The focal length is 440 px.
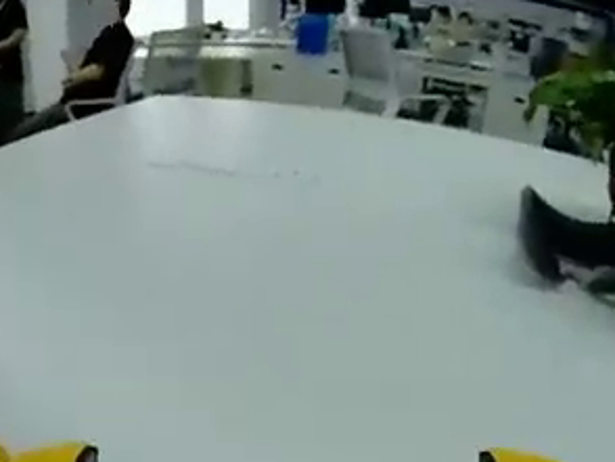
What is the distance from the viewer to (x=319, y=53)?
3305mm

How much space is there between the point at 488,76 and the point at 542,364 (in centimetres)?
253.9

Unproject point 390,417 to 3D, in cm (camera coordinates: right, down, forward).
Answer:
(5.7, 12.4, 27.4)

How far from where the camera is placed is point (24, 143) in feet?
2.814

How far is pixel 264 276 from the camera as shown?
419 mm

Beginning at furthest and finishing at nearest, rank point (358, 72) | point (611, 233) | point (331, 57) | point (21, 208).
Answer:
point (331, 57) → point (358, 72) → point (21, 208) → point (611, 233)

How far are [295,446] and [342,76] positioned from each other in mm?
2500

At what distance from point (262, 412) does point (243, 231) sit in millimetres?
265

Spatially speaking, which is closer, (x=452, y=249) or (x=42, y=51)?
(x=452, y=249)

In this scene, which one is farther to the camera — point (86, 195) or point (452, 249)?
point (86, 195)

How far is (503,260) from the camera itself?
474mm

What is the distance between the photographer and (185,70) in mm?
2734

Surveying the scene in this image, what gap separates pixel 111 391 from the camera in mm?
272

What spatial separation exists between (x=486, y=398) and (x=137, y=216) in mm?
441

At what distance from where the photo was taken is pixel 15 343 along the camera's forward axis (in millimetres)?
301

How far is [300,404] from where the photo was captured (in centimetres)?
28.0

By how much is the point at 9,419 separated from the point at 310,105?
2.617 metres

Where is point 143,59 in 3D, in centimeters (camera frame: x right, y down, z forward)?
(-99.8, -106.8, 244.4)

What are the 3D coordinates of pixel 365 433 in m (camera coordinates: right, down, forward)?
(0.038, 0.130, 0.260)

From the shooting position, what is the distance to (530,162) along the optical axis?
86.3 cm

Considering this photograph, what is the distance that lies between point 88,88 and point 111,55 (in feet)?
0.704

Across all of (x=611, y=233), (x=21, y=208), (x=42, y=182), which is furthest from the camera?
(x=42, y=182)

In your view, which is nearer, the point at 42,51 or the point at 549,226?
the point at 549,226
